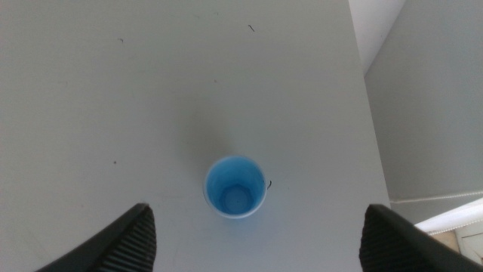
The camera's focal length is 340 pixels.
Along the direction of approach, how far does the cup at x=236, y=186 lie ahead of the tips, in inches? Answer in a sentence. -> The forward distance from the fingertips along the gripper's axis to the cup at x=236, y=186 is 11.9 in.
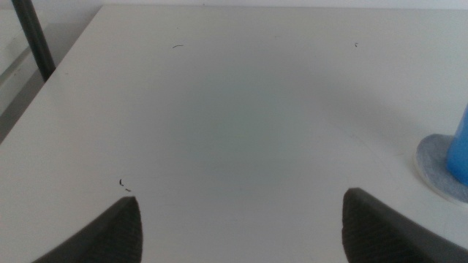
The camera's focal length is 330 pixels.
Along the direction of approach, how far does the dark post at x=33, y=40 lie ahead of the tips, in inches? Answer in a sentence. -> The forward distance from the fingertips along the gripper's axis to the dark post at x=33, y=40 is 11.7 in.
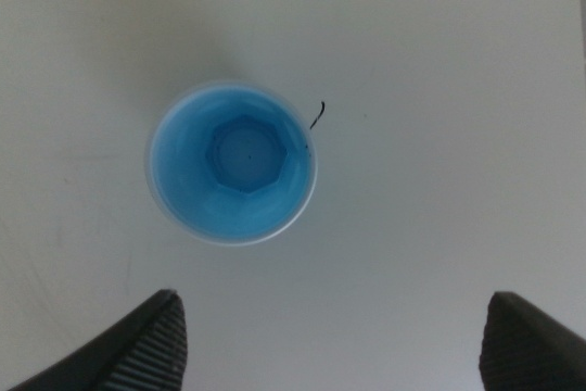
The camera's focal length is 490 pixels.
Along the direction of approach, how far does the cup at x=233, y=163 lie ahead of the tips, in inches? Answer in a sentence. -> The forward distance from the fingertips along the gripper's axis to the cup at x=233, y=163 is 7.0 in.
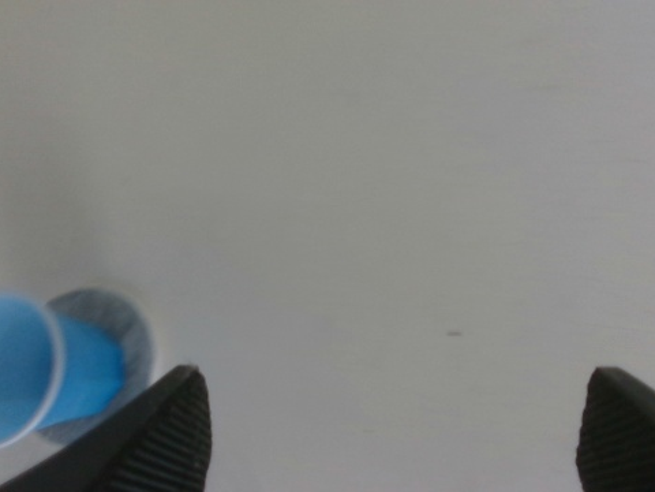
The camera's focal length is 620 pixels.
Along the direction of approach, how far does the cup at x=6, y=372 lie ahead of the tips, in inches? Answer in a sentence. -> The forward distance from the fingertips along the gripper's axis to the cup at x=6, y=372 is 6.8 in.
